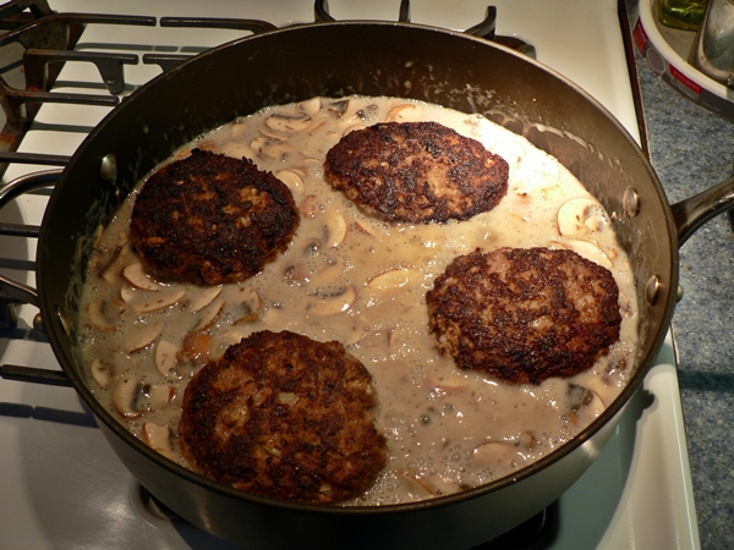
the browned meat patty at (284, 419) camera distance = 0.506 m
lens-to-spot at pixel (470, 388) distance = 0.542 m
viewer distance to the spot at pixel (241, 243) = 0.576 m
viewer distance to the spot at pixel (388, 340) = 0.560 m
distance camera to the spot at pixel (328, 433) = 0.505 m
